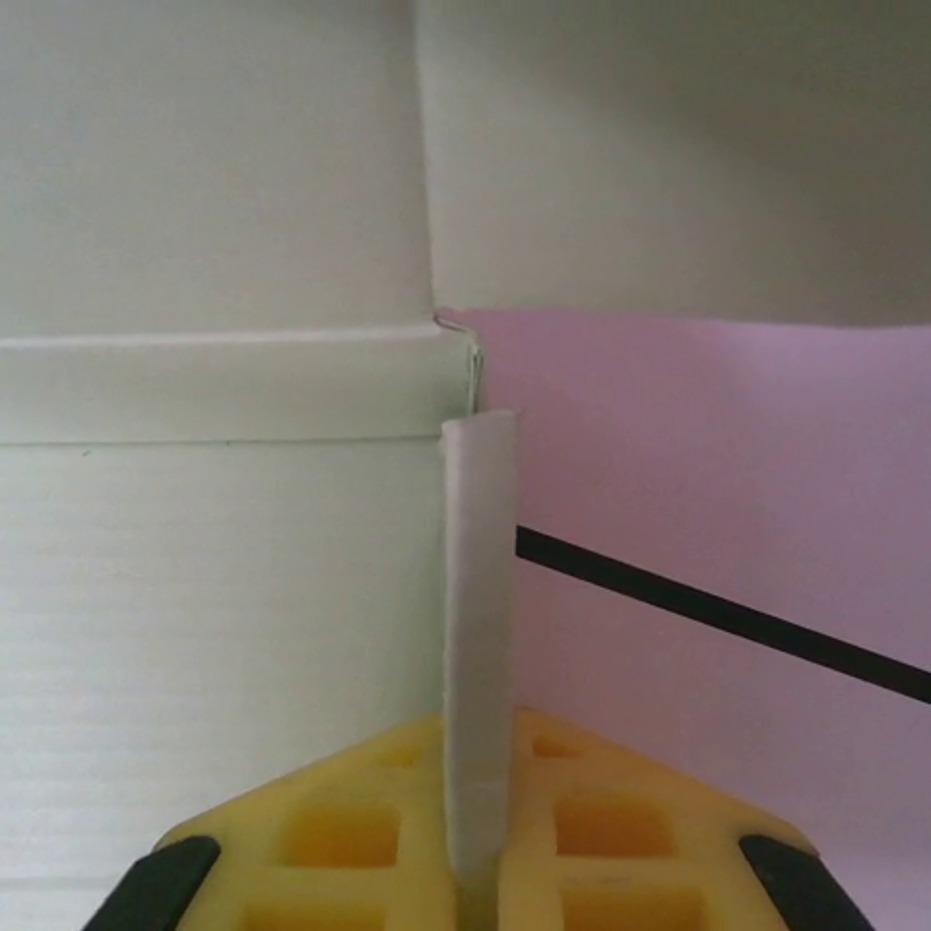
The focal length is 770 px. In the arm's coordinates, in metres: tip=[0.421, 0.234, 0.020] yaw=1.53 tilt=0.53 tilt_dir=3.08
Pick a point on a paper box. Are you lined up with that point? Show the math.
Paper box: at (130, 584)
Going straight down, the gripper lands at: (472, 721)
Error right in the image ≈ -0.048 m
Error up in the image ≈ 0.020 m
Image right, in the arm's axes = (cos(yaw), sin(yaw)) = (cos(1.53), sin(1.53)) = (0.041, 0.999)
Image up, in the arm's axes = (-sin(yaw), cos(yaw)) = (-0.999, 0.041)
Move = error right × image right + error up × image up = -0.048 × (0.041, 0.999) + 0.020 × (-0.999, 0.041) = (-0.022, -0.047) m
Goal = tip + move = (0.421, 0.234) + (-0.022, -0.047) = (0.399, 0.187) m
Distance to move = √((-0.022)² + (-0.047)²) = 0.052 m
Lined up (within 0.02 m)? 0.052 ≥ 0.02, so no
